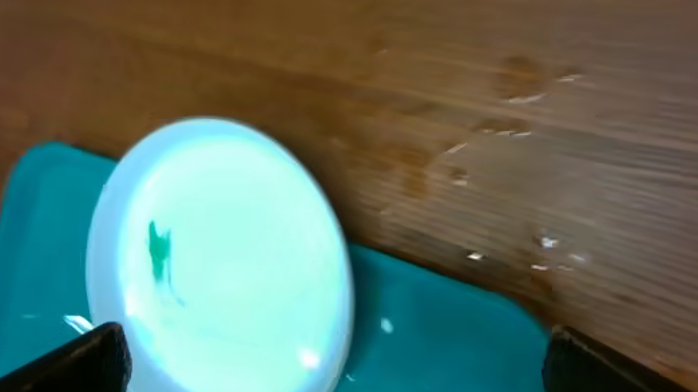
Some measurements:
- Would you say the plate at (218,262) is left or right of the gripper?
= left
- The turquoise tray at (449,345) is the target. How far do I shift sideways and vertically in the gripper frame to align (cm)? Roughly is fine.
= 6 to the right, 10 down
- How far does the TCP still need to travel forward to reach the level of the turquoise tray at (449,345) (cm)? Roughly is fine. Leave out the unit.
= 10
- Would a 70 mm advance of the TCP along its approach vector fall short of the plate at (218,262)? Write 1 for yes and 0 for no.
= 1
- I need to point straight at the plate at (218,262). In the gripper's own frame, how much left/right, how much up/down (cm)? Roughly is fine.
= 7 to the left, 8 down
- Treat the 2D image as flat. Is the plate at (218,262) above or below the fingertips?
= above
